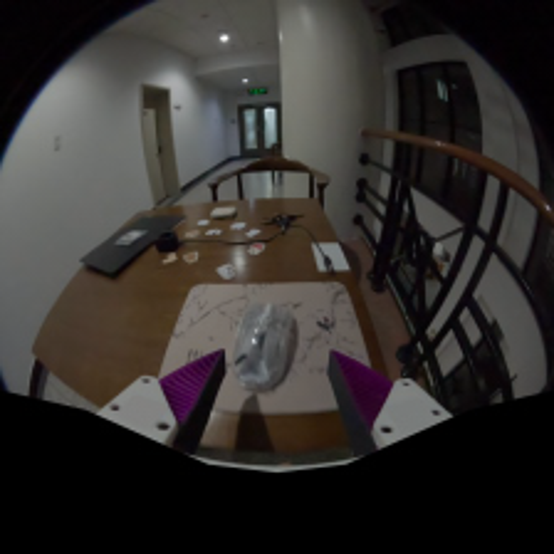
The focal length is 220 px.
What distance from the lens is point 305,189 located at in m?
1.665

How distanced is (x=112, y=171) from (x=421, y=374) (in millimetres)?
3153

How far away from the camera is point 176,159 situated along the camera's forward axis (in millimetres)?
3140

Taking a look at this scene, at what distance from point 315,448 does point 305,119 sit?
5.562 feet

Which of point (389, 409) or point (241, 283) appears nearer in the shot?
point (389, 409)

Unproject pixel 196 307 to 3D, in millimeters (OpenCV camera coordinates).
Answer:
(-126, 49, 321)

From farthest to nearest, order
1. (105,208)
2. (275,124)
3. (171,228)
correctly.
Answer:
(275,124)
(105,208)
(171,228)

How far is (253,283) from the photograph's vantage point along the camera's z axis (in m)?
0.368

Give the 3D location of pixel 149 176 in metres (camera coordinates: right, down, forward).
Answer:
(-2.011, -1.565, 2.699)

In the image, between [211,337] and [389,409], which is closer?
[389,409]

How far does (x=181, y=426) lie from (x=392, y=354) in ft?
3.510

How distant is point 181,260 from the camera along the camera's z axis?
0.430 meters

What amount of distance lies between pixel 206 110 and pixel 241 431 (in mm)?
5788

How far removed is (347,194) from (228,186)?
299.7 centimetres

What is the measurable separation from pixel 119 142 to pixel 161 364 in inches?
109.40

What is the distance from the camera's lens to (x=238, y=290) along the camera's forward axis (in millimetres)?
353

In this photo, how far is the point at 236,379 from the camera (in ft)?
0.747

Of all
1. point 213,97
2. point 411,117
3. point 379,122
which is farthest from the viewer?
point 213,97

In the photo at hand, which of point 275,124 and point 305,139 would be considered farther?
point 275,124

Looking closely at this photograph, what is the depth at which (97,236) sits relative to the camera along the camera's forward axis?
1649 millimetres

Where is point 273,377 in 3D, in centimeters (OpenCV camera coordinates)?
(-0.4, 11.0, 21.8)

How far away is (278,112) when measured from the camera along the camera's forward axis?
5217 mm

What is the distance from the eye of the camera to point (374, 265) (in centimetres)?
124.0
